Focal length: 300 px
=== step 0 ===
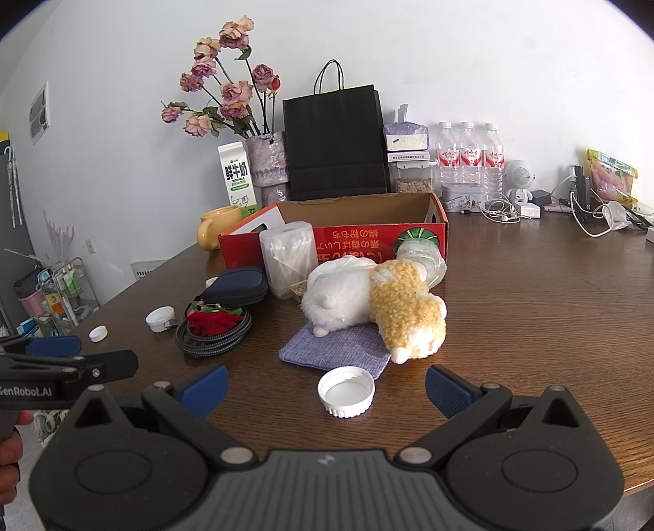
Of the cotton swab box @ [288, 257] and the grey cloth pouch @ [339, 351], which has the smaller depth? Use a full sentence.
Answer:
Of the cotton swab box @ [288, 257] and the grey cloth pouch @ [339, 351], the lower depth value goes to the grey cloth pouch.
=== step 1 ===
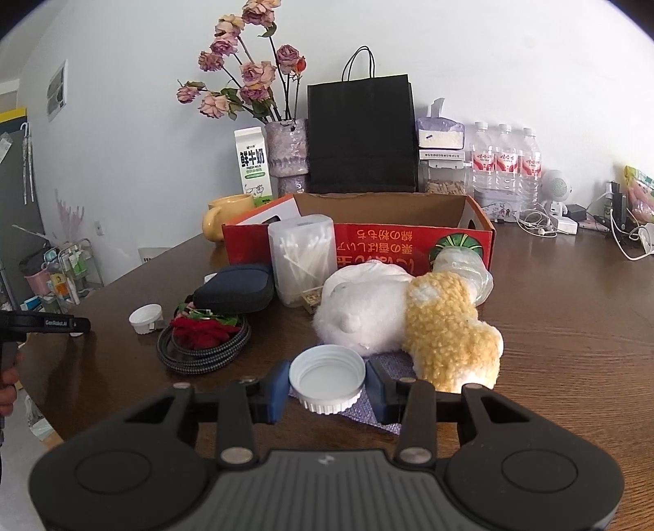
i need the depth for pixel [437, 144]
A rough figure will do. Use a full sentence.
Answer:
The range from the camera to pixel [437, 144] is 55cm.
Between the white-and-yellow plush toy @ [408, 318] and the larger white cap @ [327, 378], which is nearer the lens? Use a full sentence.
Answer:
Checking the larger white cap @ [327, 378] against the white-and-yellow plush toy @ [408, 318], the one with less depth is the larger white cap.
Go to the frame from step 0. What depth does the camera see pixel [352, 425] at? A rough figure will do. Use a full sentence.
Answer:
Looking through the camera, pixel [352, 425] is about 20cm away.
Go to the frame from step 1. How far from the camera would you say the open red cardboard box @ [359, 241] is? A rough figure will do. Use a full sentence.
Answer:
The estimated depth of the open red cardboard box @ [359, 241] from the camera is 32cm.
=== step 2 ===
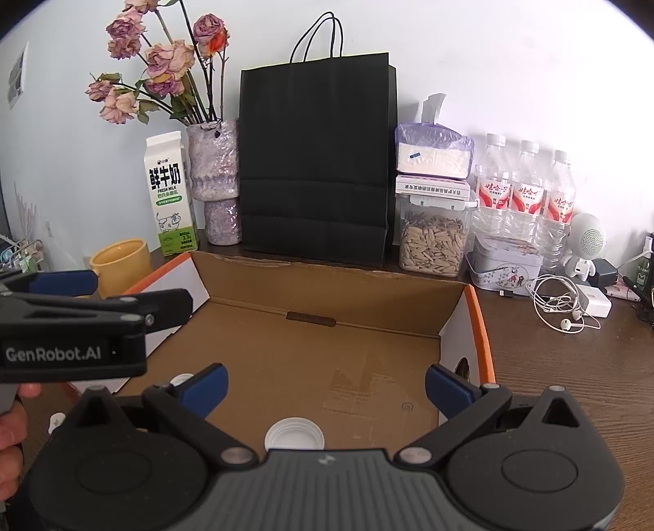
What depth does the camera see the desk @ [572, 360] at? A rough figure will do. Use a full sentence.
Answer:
Looking through the camera, the desk @ [572, 360] is about 26cm away.
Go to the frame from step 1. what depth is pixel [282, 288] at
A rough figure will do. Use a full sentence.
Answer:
Along the camera's viewing axis, pixel [282, 288] is 31cm out.
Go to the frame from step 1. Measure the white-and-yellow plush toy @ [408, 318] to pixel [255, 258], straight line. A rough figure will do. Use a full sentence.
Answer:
Taking depth into account, the white-and-yellow plush toy @ [408, 318] and pixel [255, 258] are 24cm apart.
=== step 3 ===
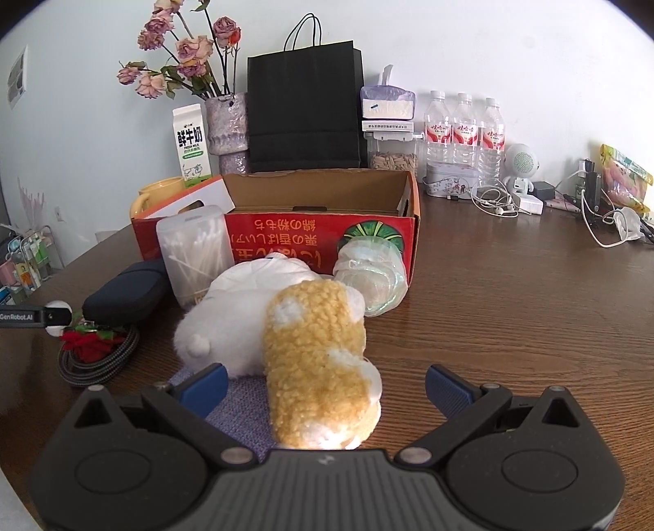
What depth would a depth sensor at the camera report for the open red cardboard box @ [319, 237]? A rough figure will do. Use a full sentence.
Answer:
The distance from the camera to the open red cardboard box @ [319, 237] is 27cm.
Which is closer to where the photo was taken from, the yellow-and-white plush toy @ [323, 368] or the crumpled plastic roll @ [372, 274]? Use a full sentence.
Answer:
For the yellow-and-white plush toy @ [323, 368] versus the crumpled plastic roll @ [372, 274], closer to the camera is the yellow-and-white plush toy.
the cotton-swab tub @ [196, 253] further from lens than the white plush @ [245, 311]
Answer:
yes
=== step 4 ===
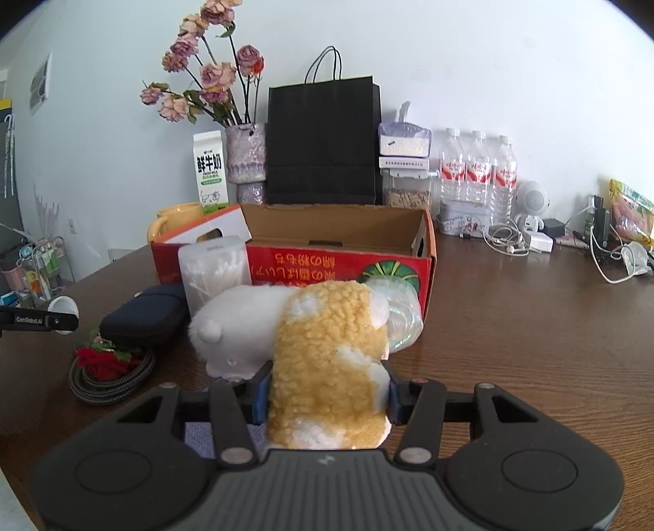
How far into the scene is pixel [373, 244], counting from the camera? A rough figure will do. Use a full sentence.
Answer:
Pixel [373, 244] appears at a camera distance of 48cm.
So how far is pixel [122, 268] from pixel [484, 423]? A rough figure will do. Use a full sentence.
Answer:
Between pixel [122, 268] and pixel [484, 423], the distance is 58cm.
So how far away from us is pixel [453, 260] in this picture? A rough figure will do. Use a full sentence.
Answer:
Pixel [453, 260] lies at roughly 44cm from the camera.
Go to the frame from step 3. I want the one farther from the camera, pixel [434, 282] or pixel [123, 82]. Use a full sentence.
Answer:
Of pixel [434, 282] and pixel [123, 82], the camera is farther from pixel [123, 82].
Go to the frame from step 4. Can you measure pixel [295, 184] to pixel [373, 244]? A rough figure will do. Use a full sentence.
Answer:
Pixel [373, 244] lies at a distance from pixel [295, 184] of about 28cm.
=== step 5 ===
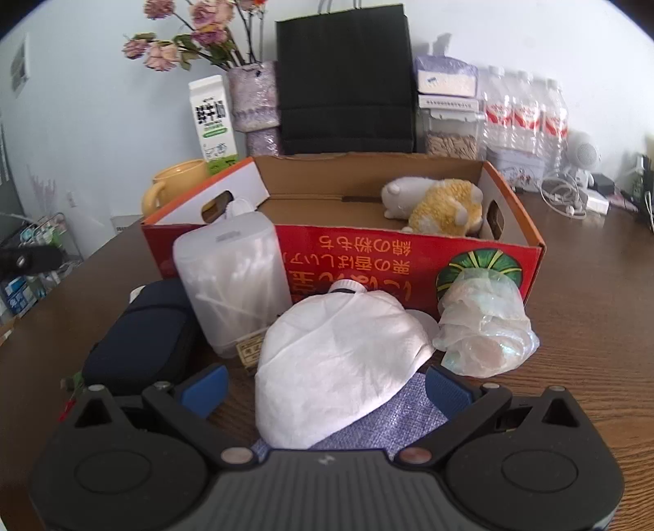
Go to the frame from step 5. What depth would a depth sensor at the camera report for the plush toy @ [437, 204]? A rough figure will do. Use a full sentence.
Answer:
The plush toy @ [437, 204] has a depth from the camera of 25cm.
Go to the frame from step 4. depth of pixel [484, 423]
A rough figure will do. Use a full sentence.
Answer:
The depth of pixel [484, 423] is 7cm.
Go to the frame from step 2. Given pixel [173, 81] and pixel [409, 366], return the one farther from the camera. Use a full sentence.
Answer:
Depth comparison of pixel [173, 81] and pixel [409, 366]: the farther is pixel [173, 81].
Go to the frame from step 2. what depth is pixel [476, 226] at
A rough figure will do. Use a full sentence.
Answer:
From the lens, pixel [476, 226] is about 43cm away.
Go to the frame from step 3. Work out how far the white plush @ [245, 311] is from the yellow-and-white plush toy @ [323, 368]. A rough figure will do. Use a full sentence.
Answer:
A straight line from the white plush @ [245, 311] to the yellow-and-white plush toy @ [323, 368] would be 6cm long.
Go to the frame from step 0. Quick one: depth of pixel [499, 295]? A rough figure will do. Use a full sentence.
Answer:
The distance from the camera to pixel [499, 295] is 31cm.
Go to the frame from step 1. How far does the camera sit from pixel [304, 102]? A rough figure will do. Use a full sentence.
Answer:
The distance from the camera to pixel [304, 102] is 71cm.
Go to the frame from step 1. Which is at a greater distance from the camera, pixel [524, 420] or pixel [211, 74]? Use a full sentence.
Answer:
Looking at pixel [524, 420] and pixel [211, 74], the one further back is pixel [211, 74].
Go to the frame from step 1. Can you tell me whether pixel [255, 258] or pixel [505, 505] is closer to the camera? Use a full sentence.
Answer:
Between pixel [255, 258] and pixel [505, 505], the one that comes first in depth is pixel [505, 505].
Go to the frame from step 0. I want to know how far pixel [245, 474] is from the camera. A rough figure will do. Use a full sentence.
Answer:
From where the picture was taken, pixel [245, 474] is about 5cm away.
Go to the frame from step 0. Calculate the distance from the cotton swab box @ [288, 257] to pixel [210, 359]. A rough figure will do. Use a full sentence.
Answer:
The cotton swab box @ [288, 257] and pixel [210, 359] sit about 15cm from each other.
